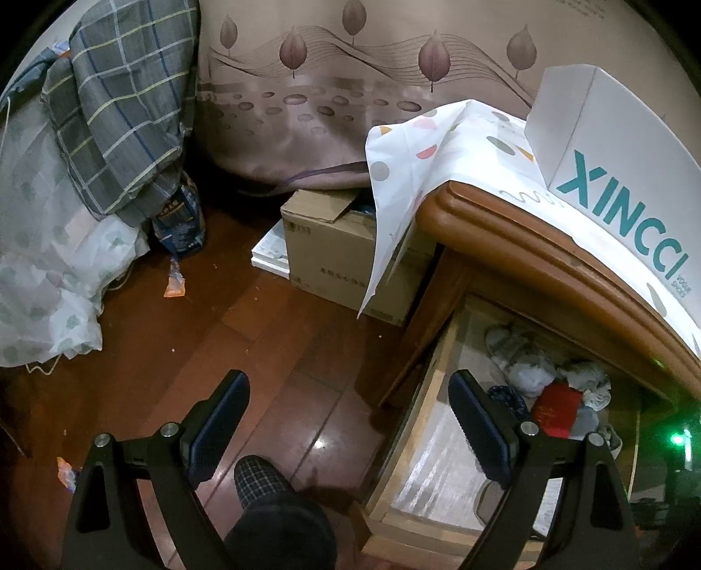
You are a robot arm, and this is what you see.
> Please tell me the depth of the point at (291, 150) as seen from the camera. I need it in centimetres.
Looks like 54 cm.
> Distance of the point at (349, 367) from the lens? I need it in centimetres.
Estimated at 57 cm.
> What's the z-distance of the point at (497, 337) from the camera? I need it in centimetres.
It's about 32 cm away.
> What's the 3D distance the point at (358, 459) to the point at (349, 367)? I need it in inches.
Estimated: 8 in.
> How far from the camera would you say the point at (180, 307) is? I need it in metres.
The point at (180, 307) sits about 0.62 m away.
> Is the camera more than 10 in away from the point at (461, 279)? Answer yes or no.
No.
